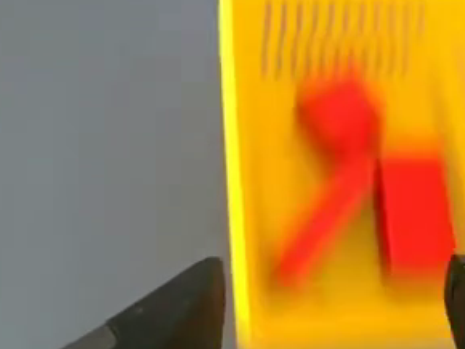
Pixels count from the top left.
Query: What's the biggest dimension of the crimson red cubic block at pixel (414, 208), in cm? Just the number.
Result: 5.4
Query: Could a parallel gripper set to 2 cm close around the crimson red cubic block at pixel (414, 208)? Answer yes or no.
Result: no
Query: what depth is the crimson red cubic block at pixel (414, 208) at
Use cm. Just the number.
Result: 22.7
